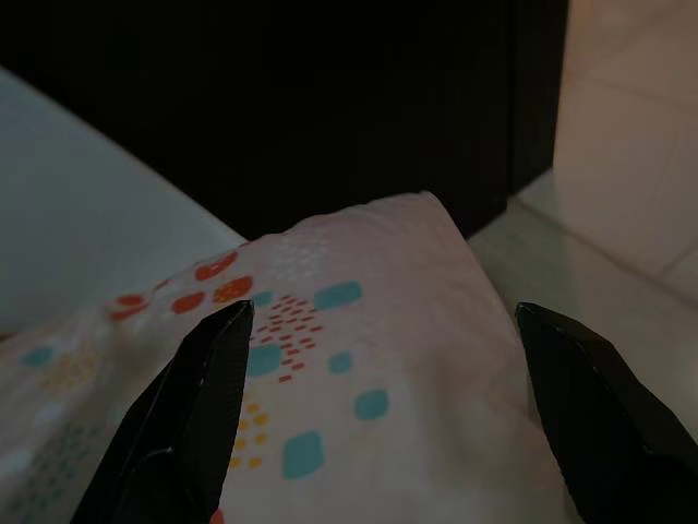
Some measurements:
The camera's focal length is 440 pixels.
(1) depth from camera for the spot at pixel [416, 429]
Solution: around 26.5 cm
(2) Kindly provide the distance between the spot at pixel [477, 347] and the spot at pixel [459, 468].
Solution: around 8.2 cm
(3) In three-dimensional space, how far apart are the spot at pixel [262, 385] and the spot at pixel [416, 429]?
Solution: around 10.2 cm
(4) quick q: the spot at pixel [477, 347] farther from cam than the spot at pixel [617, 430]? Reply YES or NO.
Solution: YES
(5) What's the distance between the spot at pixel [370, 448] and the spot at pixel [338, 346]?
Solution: around 6.9 cm
